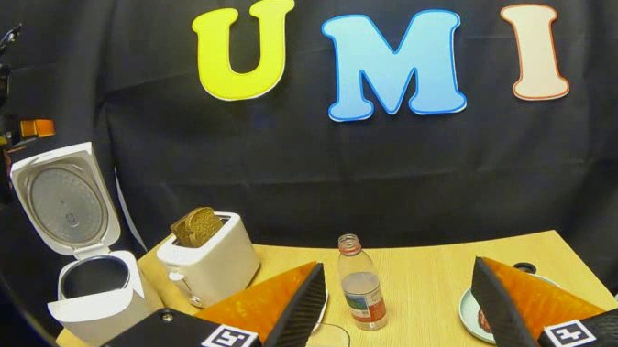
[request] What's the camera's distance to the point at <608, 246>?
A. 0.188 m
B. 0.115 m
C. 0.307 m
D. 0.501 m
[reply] D.
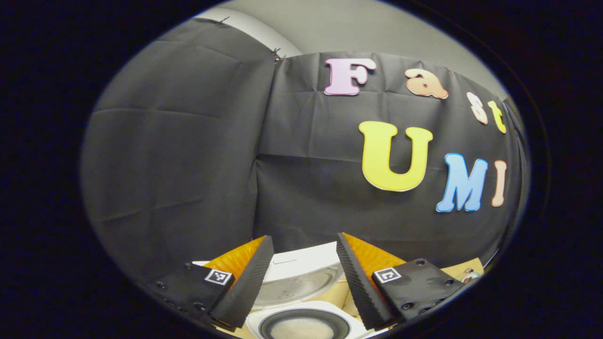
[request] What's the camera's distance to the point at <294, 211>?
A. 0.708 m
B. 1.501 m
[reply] A.
